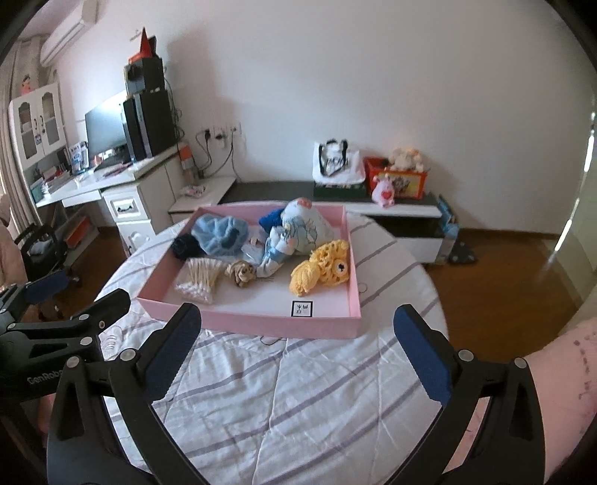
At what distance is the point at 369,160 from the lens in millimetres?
1290

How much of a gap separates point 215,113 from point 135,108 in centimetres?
50.7

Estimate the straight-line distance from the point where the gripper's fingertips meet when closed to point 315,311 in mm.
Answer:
175

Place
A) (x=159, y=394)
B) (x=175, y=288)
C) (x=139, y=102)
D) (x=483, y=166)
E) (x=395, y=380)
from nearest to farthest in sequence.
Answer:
(x=159, y=394) → (x=395, y=380) → (x=175, y=288) → (x=139, y=102) → (x=483, y=166)

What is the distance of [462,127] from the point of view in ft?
3.497

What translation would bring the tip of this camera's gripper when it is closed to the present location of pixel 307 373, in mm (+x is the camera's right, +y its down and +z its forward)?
(12, 110, 97)

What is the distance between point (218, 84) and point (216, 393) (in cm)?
146.0

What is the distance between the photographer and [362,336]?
259 millimetres

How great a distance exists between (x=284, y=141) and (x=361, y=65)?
0.656 meters

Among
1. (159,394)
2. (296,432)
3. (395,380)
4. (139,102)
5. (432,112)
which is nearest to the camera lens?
(159,394)

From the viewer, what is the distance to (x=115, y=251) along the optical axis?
168.9 cm

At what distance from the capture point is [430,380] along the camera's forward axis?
66mm

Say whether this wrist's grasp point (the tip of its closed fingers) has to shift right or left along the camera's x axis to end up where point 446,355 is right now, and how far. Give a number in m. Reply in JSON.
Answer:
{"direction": "right", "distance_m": 0.055}

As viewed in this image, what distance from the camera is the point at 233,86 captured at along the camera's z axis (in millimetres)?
1094

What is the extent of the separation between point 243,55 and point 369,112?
2.647ft

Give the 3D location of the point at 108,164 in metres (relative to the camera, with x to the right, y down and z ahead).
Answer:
(-1.371, -0.563, 1.201)

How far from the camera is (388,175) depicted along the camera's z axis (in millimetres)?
1117

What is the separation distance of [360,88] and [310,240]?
1.173m

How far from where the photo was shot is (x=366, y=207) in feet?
3.780

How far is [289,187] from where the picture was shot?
4.506ft

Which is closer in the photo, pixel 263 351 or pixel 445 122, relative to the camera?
pixel 263 351

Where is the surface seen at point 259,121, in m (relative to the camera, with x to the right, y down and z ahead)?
(-0.213, -0.713, 1.226)

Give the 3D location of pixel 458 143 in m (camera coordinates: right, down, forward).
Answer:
(1.072, -0.644, 1.143)

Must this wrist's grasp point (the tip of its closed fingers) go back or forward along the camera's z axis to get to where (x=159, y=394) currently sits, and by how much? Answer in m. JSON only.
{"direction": "back", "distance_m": 0.070}

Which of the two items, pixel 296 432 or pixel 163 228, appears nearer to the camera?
pixel 296 432

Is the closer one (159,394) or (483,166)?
(159,394)

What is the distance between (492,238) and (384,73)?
170.7 centimetres
